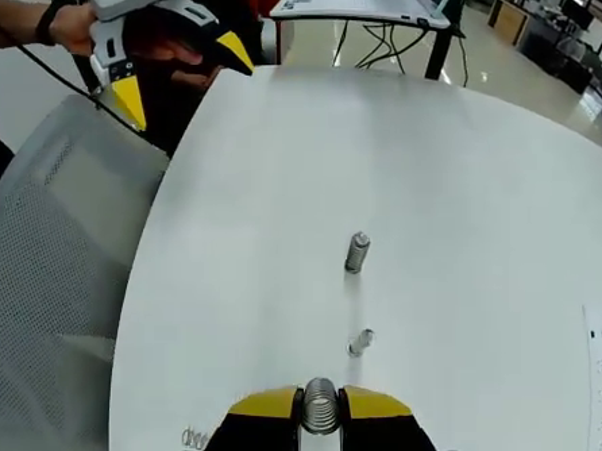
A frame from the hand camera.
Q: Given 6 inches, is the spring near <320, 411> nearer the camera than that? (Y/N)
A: Y.
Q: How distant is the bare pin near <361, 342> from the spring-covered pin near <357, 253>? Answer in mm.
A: 74 millimeters.
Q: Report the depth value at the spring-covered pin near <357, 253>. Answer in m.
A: 0.229 meters.
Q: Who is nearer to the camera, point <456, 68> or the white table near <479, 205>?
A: The white table near <479, 205>.
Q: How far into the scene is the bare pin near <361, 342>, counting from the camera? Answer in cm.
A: 18.2 centimeters.
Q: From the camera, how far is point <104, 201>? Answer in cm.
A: 28.5 centimeters.
